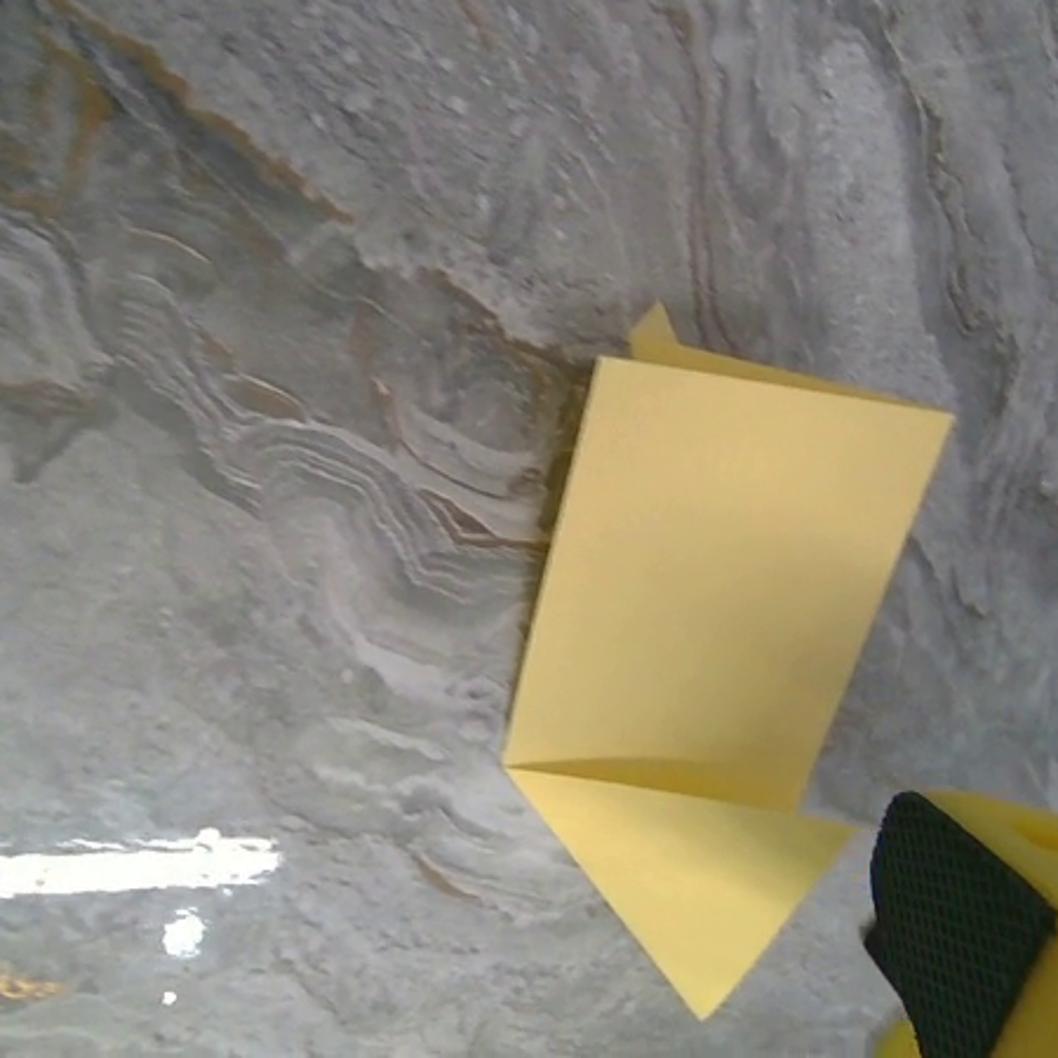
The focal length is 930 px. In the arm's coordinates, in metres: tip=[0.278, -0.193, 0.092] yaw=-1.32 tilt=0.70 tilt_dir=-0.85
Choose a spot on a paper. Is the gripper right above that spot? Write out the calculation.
Paper: pixel (744, 494)
Going straight down, the gripper lands at: (142, 645)
Error right in the image ~ 0.127 m
Error up in the image ~ 0.018 m
Image right, in the arm's axes = (cos(yaw), sin(yaw)) = (cos(-1.32), sin(-1.32)) = (0.248, -0.969)
Image up, in the arm's axes = (-sin(yaw), cos(yaw)) = (0.969, 0.248)
Move = error right * image right + error up * image up = 0.127 * (0.248, -0.969) + 0.018 * (0.969, 0.248) = (0.049, -0.119) m
Goal = tip + move = (0.278, -0.193) + (0.049, -0.119) = (0.327, -0.312) m
Length of the move = sqrt(0.049**2 + (-0.119)**2) = 0.129 m
Lined up (within 0.02 m)? 0.129 >= 0.02, so no
